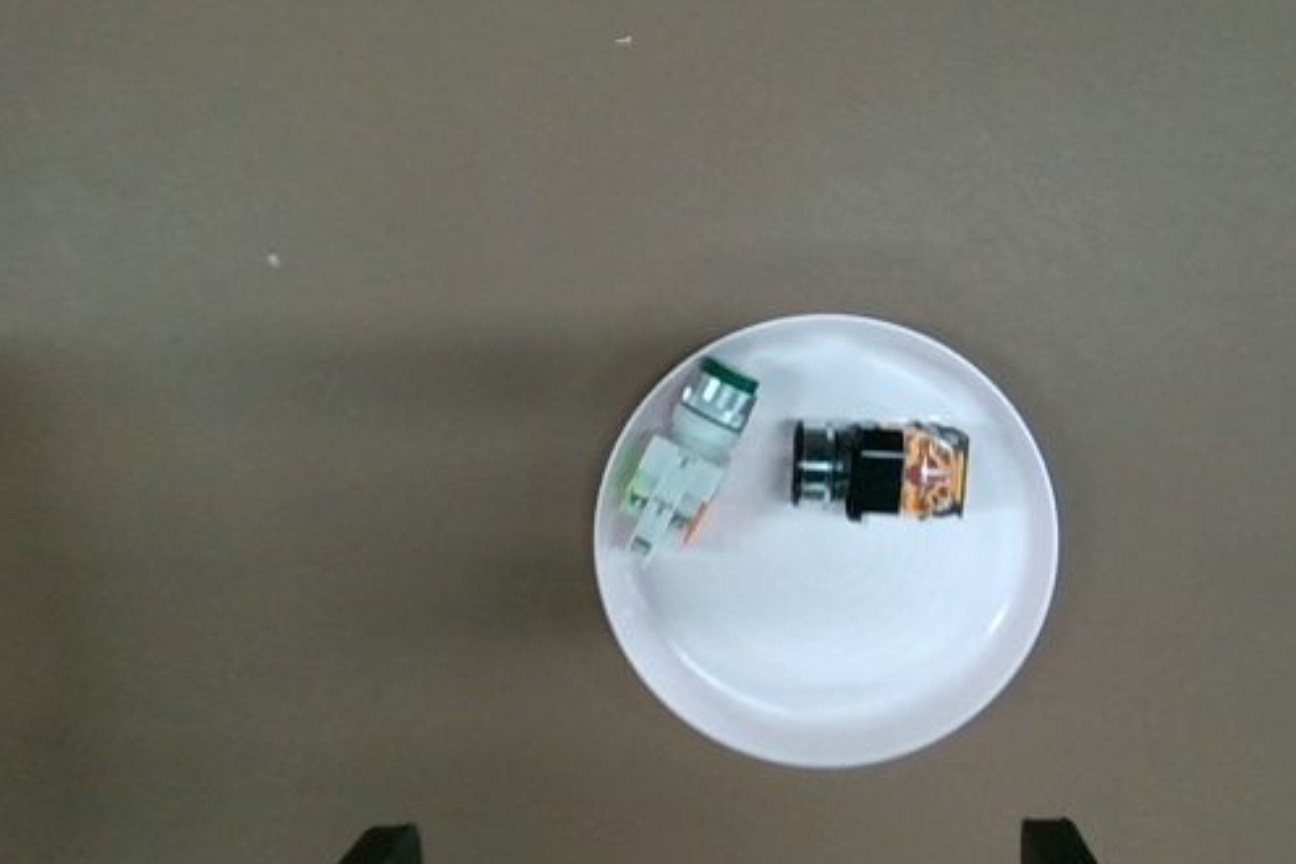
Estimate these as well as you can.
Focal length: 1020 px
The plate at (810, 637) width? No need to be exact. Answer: The plate at (810, 637): about 18cm.
